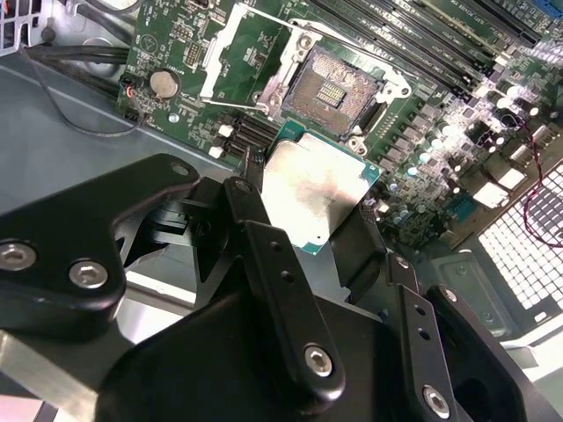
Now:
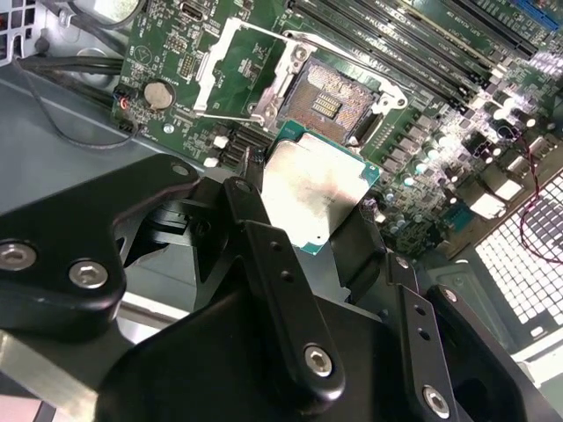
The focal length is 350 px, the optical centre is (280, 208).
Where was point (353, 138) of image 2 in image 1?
[357, 127]
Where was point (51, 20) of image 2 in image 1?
[57, 9]
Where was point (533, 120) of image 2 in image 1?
[536, 109]
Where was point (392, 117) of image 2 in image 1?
[396, 106]
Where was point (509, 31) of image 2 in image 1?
[513, 18]
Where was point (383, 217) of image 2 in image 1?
[386, 207]
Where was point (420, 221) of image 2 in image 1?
[423, 212]
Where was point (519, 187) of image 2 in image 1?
[522, 176]
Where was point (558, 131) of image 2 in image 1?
[560, 120]
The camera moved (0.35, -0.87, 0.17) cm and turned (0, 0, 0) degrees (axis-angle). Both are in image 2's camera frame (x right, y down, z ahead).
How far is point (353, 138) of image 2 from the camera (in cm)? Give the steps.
Same point in image 1: (357, 127)
Lens distortion: small
Corrected for the turn = (357, 127) rotated by (0, 0, 0) degrees = (357, 127)
Shift in y = 127 - 138 = -11 px
Pixels from centre = 127 - 208 = -81 px
Depth = (focal length × move down - pixels from centre × move ahead) / shift = (350 × (-0.87) - (-81) × 0.17) / (-11) = (-304.5 - (-13.77)) / (-11) = -290.73 / (-11) = 26.4 cm
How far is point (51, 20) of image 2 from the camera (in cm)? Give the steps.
Same point in image 1: (57, 9)
Lens distortion: small
Corrected for the turn = (57, 9) rotated by (0, 0, 0) degrees = (57, 9)
Shift in y = 9 - 20 = -11 px
Pixels from centre = 9 - 208 = -199 px
Depth = (focal length × move down - pixels from centre × move ahead) / shift = (350 × (-0.87) - (-199) × 0.17) / (-11) = (-304.5 - (-33.83)) / (-11) = -270.67 / (-11) = 24.6 cm
